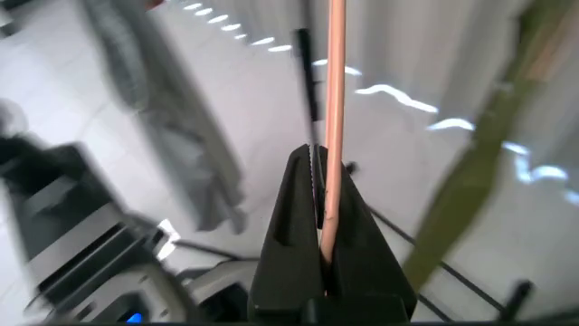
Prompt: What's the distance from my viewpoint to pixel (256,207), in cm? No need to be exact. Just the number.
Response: 129

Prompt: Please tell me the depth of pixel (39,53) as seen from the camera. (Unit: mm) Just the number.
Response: 2599

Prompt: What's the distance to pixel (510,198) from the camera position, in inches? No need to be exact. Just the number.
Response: 44

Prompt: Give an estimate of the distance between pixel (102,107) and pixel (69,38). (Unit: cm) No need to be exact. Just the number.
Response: 135

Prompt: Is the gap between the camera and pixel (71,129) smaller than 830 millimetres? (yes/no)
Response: No

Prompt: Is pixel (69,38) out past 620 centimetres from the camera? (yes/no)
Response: No

